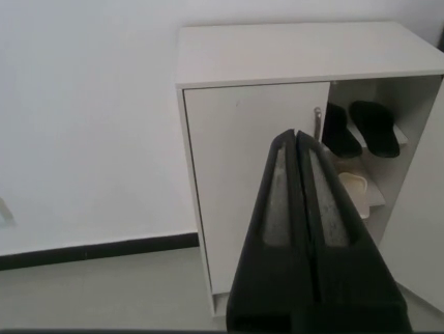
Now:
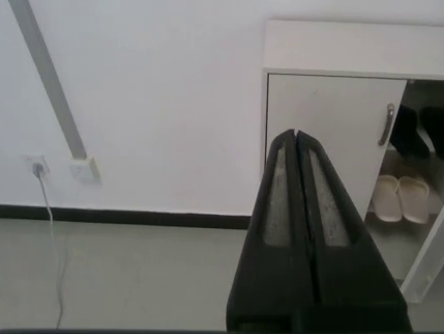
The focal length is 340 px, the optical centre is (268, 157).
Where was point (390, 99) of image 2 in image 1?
[316, 103]
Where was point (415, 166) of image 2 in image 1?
[350, 163]
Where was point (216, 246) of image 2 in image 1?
[160, 271]
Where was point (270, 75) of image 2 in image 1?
[186, 90]
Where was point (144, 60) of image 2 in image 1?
[44, 82]
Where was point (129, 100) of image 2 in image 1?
[34, 128]
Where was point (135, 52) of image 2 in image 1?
[31, 73]
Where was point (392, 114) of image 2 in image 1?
[320, 117]
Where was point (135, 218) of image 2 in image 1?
[62, 256]
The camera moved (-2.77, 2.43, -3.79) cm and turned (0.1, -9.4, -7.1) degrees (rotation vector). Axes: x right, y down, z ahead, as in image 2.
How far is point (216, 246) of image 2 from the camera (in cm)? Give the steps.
Same point in image 1: (160, 271)
Lens distortion: small
Corrected for the turn = (160, 271) rotated by (-0.1, 9.4, 7.1) degrees = (206, 257)
Shift in y = 257 - 246 = 11 px
Pixels from centre = 257 - 157 = 100 px
Depth = (focal length * move down - pixels from centre * move ahead) / shift = (340 * 2.43 - 100 * (-3.79)) / 11 = (826.2 - (-379)) / 11 = 1205.2 / 11 = 109.6 cm
